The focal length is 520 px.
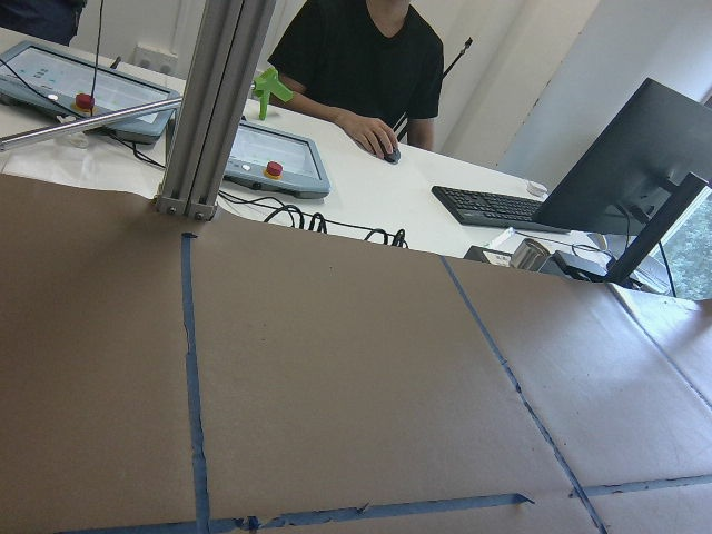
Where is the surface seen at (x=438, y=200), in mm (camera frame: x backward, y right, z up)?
(-1275, 203, 170)

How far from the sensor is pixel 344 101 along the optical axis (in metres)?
1.494

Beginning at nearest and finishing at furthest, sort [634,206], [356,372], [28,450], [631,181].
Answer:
[28,450], [356,372], [631,181], [634,206]

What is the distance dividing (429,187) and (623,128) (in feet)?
1.622

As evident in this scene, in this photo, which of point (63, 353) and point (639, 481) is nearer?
point (63, 353)

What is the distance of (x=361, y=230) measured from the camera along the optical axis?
995 millimetres

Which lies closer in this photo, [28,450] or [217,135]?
[28,450]

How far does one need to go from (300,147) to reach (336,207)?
0.184m

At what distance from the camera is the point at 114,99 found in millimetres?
939

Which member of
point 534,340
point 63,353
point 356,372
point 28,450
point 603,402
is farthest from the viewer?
point 534,340

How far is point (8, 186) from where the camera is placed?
1.799 feet

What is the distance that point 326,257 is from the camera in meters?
0.691

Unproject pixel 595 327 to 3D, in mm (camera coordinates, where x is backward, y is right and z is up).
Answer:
(-858, 396, -96)

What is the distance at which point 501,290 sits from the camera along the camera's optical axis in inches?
32.35

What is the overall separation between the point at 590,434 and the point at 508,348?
0.142 meters

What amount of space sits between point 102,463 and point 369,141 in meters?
1.088

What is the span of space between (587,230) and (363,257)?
2.069 feet

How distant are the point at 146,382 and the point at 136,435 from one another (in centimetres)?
5.2

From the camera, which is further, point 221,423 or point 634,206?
point 634,206

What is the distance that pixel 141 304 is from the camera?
0.500m

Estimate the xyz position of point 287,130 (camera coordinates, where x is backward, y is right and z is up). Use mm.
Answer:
(-1233, -164, 332)

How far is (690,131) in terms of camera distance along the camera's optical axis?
3.252ft

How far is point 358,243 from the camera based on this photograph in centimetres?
75.5
